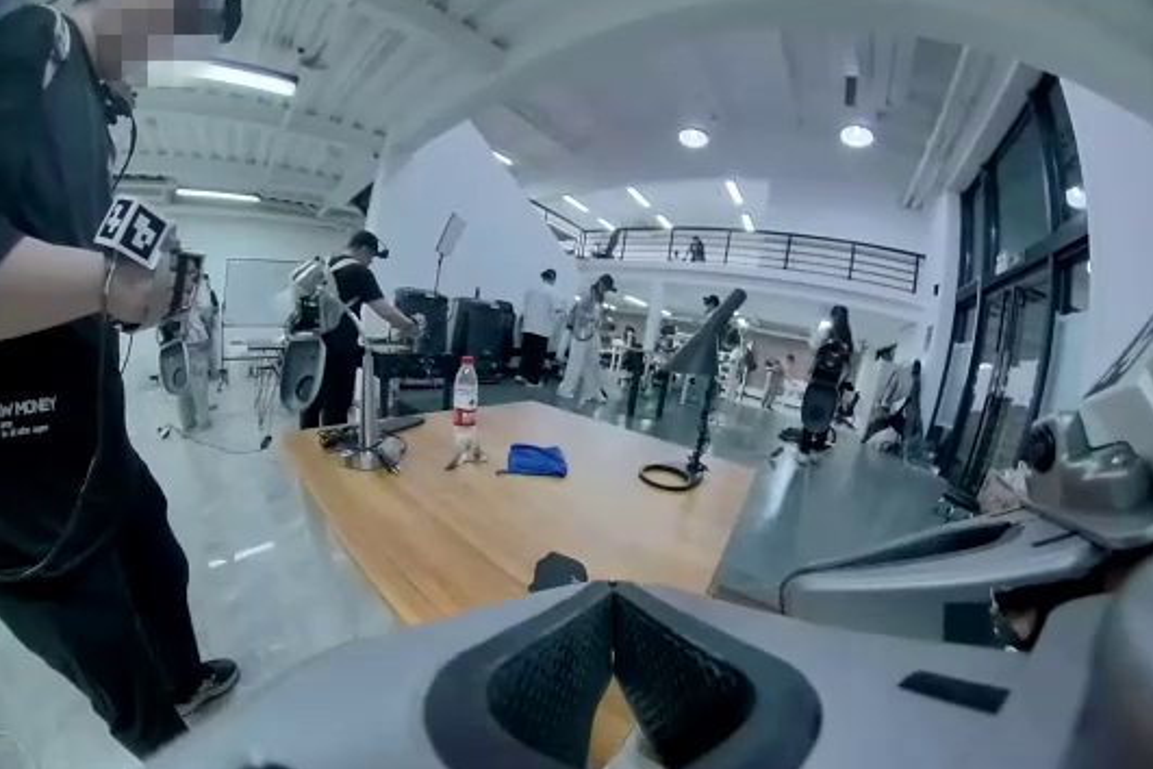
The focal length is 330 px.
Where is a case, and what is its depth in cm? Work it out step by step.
Location: (556, 572)
Endpoints: (532, 575), (583, 564)
Span in pixels = sqrt((583 - 532)^2 + (575 - 564)^2) = 52 px
Actual span: about 6.4 cm
Distance = focal length * actual span / span in pixels = 330 * 6.4 / 52 = 40.6 cm
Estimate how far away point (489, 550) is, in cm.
46.8
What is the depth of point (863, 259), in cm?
476.2
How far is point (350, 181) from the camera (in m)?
2.867
